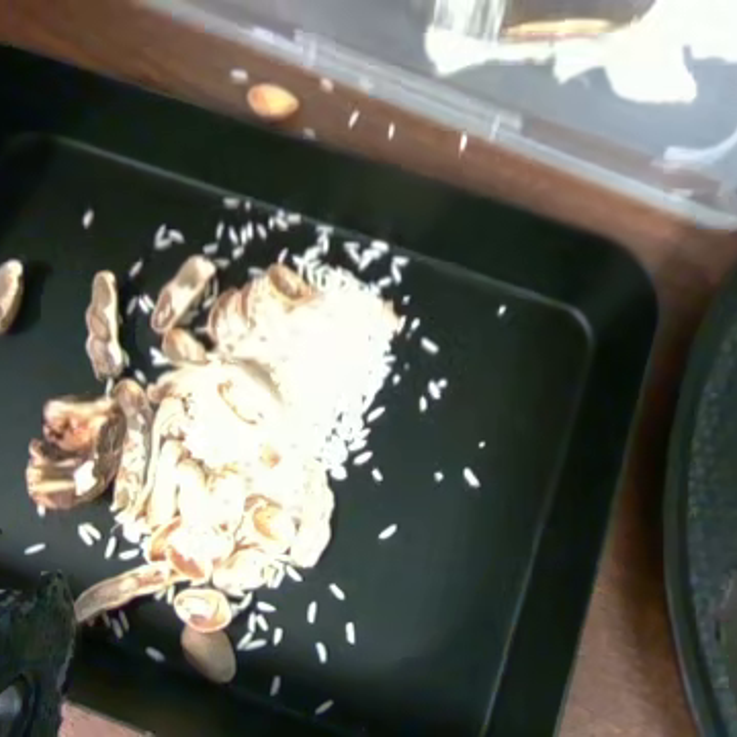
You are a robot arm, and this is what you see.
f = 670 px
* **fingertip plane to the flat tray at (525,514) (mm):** 118
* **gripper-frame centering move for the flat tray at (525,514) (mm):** right by 44 / down by 77
